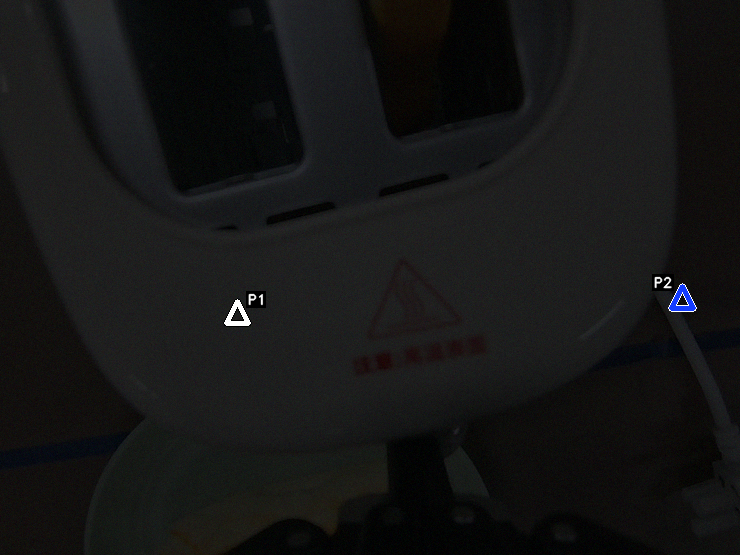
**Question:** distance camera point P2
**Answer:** About 0.261 m.

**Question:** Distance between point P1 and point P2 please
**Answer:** About 0.239 m, straight-line.

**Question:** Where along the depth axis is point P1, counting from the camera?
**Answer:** 0.100 m.

